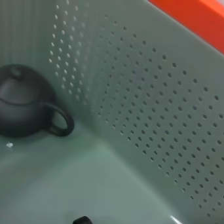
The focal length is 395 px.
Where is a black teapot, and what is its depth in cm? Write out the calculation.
Position in the image: (16, 105)
Opposite edges: (22, 65), (22, 137)
Size in the image = 137 − 65 = 72 px
Real size ≈ 7.5 cm
Distance from the camera = focal length × real size ÷ size in the image = 395 × 7.5 ÷ 72 = 41.1 cm
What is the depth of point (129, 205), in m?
0.396
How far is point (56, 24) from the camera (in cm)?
38.8
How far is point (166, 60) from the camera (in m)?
0.308
